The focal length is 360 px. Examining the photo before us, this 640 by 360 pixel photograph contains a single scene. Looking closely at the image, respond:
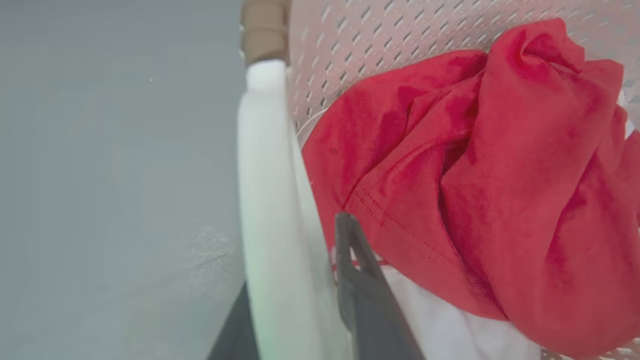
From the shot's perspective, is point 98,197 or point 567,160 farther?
point 98,197

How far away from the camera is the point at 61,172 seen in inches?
10.17

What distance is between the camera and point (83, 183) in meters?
0.259

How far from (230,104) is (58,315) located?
190mm

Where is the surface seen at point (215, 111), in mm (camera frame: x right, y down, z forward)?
(-81, -53, 283)

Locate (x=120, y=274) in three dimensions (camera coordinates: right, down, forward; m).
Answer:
(-0.139, 0.066, 0.247)

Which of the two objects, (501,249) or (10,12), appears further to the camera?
(10,12)

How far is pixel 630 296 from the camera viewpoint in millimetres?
178

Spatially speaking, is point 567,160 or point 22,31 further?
point 22,31

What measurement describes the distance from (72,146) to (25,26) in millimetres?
105

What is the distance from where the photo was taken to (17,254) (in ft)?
0.790

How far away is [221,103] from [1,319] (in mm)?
210

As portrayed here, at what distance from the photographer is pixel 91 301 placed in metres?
0.240

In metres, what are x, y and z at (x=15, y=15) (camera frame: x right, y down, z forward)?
(-0.235, -0.127, 0.277)

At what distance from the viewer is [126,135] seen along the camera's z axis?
0.271 m

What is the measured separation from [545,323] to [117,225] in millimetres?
276

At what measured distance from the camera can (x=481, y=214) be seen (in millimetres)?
180

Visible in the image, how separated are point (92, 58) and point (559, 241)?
1.113 ft

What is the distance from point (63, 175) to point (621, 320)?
362mm

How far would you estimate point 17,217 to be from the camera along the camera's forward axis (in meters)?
0.247

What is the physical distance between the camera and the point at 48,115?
265 millimetres
